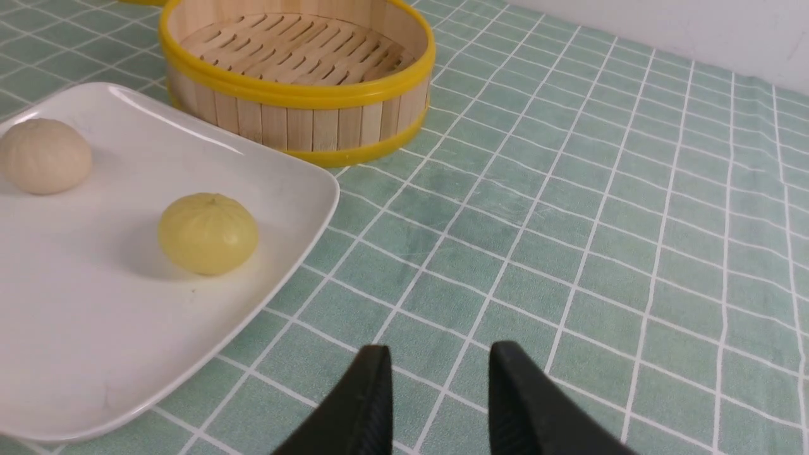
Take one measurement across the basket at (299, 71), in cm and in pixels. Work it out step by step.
Real size ≈ 20.5 cm
Edges: (167, 83), (429, 83)
Size in pixels = 429 - 167 = 262 px
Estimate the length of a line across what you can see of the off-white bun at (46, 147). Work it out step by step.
Real size ≈ 4.8 cm
Edges: (46, 119), (46, 194)
Size in pixels = 194 - 119 = 75 px
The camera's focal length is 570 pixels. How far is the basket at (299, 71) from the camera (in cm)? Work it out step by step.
Depth = focal length * real size / size in pixels = 570 * 20.5 / 262 = 44.6 cm
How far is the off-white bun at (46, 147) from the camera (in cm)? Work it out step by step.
Depth = focal length * real size / size in pixels = 570 * 4.8 / 75 = 36.5 cm
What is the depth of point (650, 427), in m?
0.316
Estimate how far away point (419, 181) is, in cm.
45.2
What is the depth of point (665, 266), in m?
0.416
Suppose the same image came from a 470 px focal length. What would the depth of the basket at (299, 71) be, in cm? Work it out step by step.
Depth = focal length * real size / size in pixels = 470 * 20.5 / 262 = 36.8 cm
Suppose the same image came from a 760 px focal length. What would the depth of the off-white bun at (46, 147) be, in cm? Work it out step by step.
Depth = focal length * real size / size in pixels = 760 * 4.8 / 75 = 48.6 cm
